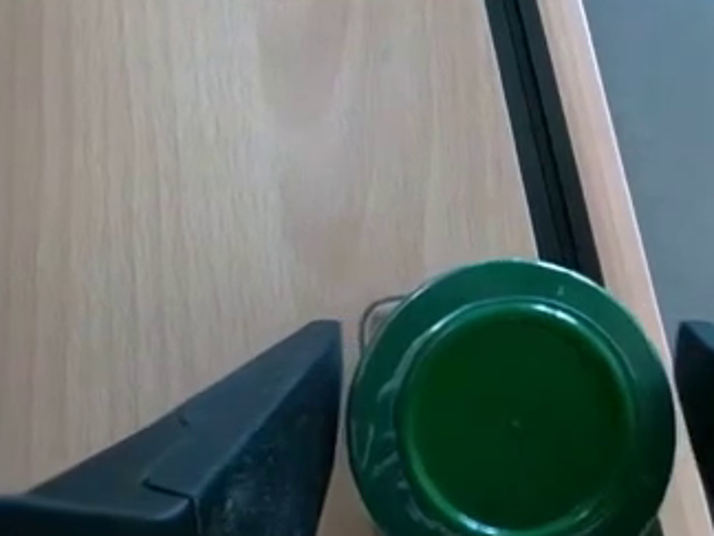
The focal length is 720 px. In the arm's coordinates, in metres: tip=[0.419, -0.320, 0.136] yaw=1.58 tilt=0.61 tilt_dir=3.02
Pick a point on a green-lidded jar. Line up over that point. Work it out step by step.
Green-lidded jar: at (512, 433)
Where the gripper would land: (514, 349)
Error right in the image ≈ -0.002 m
Error up in the image ≈ -0.012 m
Image right, in the arm's axes = (cos(yaw), sin(yaw)) = (cos(1.58), sin(1.58)) = (-0.009, 1.000)
Image up, in the arm's axes = (-sin(yaw), cos(yaw)) = (-1.000, -0.009)
Move = error right · image right + error up · image up = -0.002 · (-0.009, 1.000) + (-0.012) · (-1.000, -0.009) = (0.012, -0.002) m
Goal = tip + move = (0.419, -0.320) + (0.012, -0.002) = (0.431, -0.322) m
Distance to move = √(0.012² + (-0.002)²) = 0.012 m
Lined up before moving (within 0.02 m)? 0.012 < 0.02, so yes
